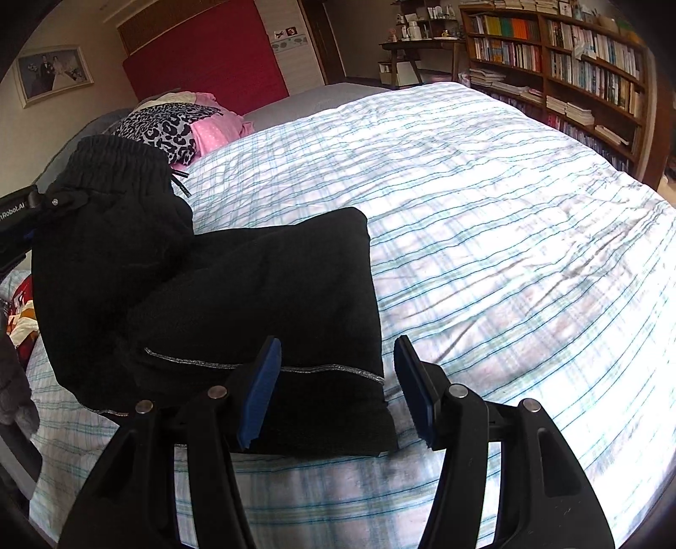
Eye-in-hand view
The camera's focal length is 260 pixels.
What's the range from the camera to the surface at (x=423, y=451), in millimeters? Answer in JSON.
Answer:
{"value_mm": 108}
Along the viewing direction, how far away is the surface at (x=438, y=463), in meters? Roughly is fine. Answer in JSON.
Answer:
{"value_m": 0.10}
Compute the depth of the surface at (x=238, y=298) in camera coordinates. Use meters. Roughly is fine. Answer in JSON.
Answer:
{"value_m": 0.20}
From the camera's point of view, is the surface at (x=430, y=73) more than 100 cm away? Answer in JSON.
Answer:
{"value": true}
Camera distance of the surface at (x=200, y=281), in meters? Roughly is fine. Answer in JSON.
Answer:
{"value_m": 0.22}
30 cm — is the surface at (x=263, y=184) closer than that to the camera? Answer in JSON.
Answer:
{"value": false}
